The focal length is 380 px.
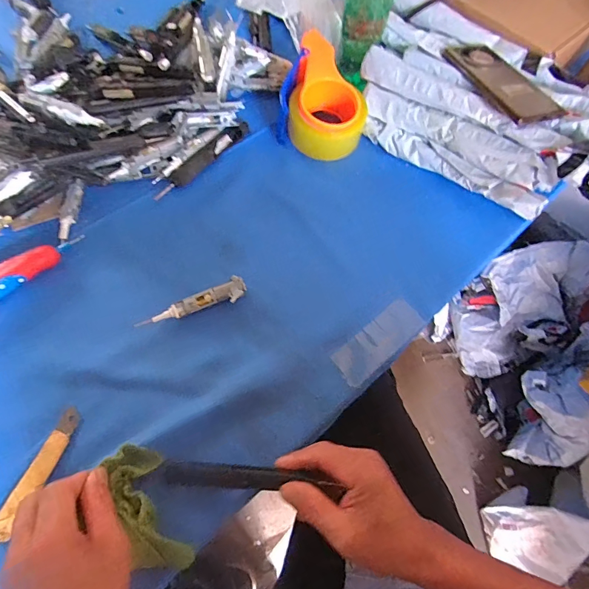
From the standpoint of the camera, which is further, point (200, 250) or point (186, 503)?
point (200, 250)

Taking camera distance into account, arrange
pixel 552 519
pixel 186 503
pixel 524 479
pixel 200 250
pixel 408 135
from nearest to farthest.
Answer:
pixel 186 503 → pixel 200 250 → pixel 408 135 → pixel 552 519 → pixel 524 479

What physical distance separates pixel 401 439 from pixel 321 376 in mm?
230

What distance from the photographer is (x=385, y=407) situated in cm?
56.7

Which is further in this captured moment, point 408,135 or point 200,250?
point 408,135

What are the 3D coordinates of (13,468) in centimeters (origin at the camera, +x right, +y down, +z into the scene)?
(-26.4, 16.3, 35.6)

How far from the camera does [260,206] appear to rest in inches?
18.94

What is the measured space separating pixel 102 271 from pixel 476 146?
0.483m

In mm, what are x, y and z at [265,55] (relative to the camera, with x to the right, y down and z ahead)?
(-42, -352, 559)

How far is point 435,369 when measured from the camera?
1044 mm

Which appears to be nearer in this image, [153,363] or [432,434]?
[153,363]

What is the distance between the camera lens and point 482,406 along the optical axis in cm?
97.8

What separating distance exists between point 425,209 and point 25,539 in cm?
51.0

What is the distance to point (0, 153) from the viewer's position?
446 millimetres

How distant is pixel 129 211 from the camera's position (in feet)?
1.560

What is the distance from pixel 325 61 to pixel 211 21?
0.221 m

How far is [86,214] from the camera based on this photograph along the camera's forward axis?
467 millimetres

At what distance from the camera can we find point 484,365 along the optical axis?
992 mm

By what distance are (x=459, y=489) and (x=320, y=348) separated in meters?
0.760

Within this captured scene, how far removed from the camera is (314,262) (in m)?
0.460

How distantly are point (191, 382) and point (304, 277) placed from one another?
173 millimetres

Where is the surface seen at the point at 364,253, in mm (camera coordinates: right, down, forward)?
(86, -50, 467)

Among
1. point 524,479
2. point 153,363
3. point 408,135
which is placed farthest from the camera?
point 524,479
